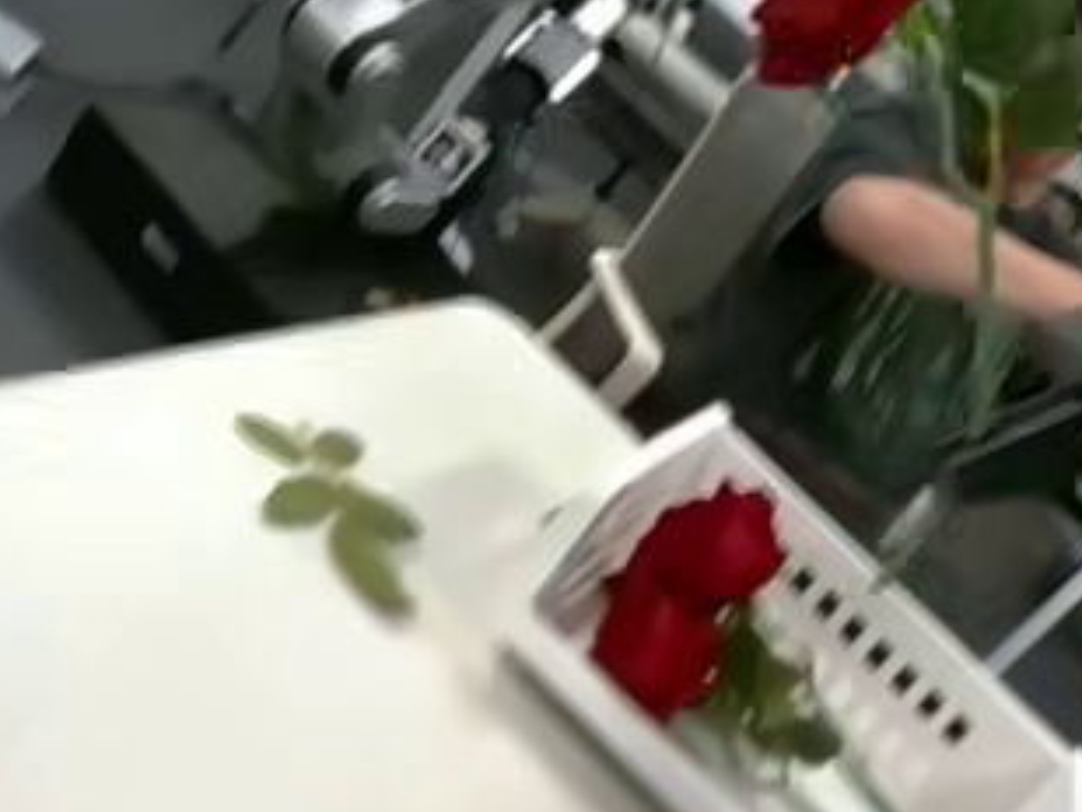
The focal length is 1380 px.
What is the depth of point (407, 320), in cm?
104.5
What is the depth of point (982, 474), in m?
0.52
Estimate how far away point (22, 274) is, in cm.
211.3
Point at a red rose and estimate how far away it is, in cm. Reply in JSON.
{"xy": [649, 645], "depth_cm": 76.7}
